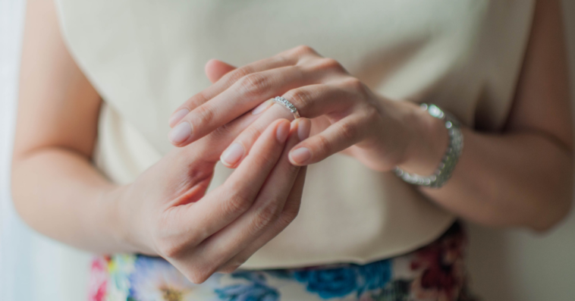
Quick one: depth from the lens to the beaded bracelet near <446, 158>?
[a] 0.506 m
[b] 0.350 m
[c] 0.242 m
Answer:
[b] 0.350 m
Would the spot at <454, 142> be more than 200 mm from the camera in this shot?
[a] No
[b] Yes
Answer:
[b] Yes
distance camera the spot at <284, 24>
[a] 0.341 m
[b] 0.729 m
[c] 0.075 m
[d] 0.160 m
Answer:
[a] 0.341 m
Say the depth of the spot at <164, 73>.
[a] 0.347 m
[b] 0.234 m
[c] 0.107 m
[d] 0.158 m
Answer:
[a] 0.347 m
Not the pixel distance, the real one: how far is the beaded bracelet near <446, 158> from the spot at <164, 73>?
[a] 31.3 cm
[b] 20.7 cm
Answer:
[b] 20.7 cm
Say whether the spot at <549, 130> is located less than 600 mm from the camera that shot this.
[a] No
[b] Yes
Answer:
[b] Yes
